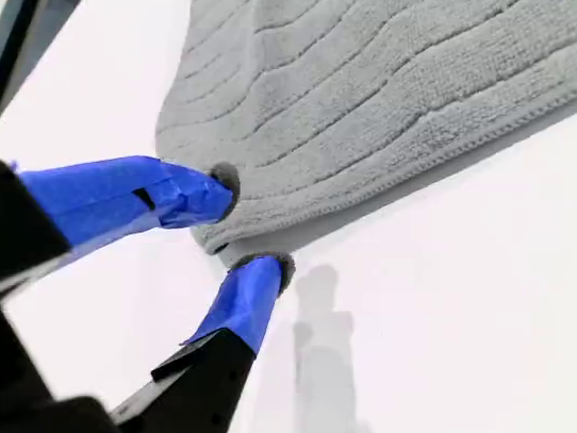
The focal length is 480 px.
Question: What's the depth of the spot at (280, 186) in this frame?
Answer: 192 mm

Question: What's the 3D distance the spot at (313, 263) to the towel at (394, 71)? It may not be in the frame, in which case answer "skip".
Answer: 74 mm

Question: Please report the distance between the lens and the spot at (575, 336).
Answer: 107 mm

